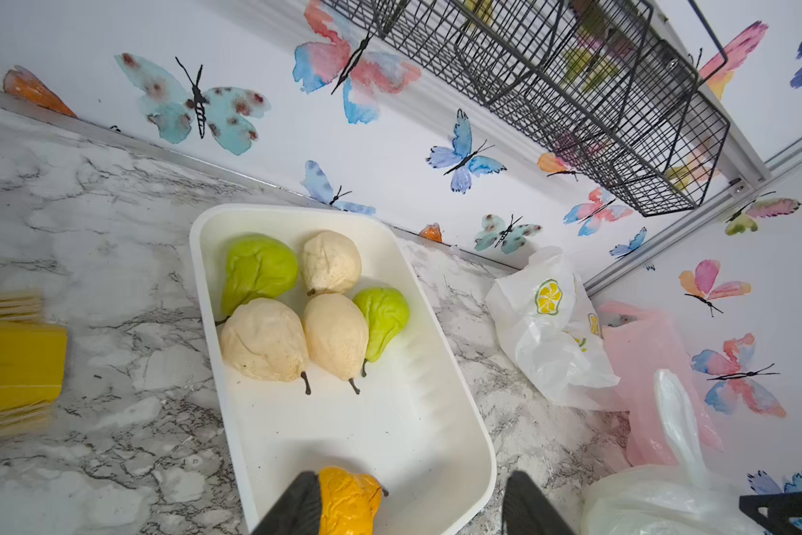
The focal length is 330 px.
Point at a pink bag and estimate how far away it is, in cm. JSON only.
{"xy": [642, 344], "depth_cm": 58.1}
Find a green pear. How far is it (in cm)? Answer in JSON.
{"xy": [262, 269], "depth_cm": 33.4}
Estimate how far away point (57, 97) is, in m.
0.370
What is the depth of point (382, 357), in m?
0.432
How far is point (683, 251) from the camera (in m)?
0.754
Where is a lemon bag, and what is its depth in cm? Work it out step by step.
Location: (548, 327)
Endpoints: (520, 270), (586, 409)
Size in pixels = √((586 - 520)² + (409 - 270)²) = 154 px
Actual size ≈ 25.7 cm
Distance from the camera = focal length · actual size / size in pixels = 330 · 25.7 / 154 = 55.1 cm
